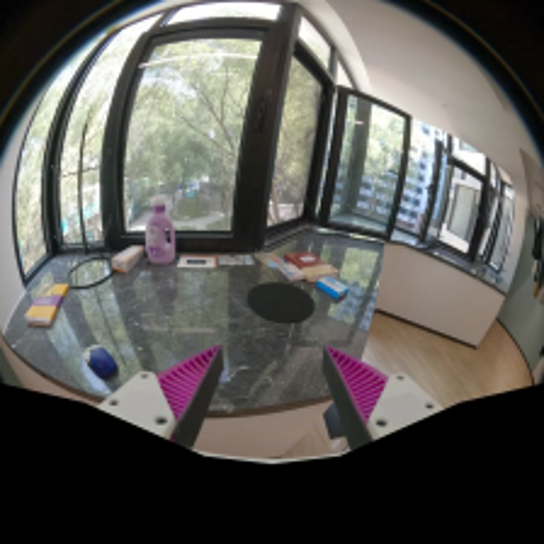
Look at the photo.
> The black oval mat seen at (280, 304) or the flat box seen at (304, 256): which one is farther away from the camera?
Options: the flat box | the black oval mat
the flat box
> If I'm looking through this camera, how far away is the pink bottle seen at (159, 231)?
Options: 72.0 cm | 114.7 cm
72.0 cm
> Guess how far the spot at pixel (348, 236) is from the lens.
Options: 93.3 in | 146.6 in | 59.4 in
59.4 in
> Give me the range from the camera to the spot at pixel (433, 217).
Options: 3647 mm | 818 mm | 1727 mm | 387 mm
1727 mm
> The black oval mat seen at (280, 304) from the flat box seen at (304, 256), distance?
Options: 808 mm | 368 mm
368 mm
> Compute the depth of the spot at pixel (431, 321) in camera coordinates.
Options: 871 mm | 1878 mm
1878 mm
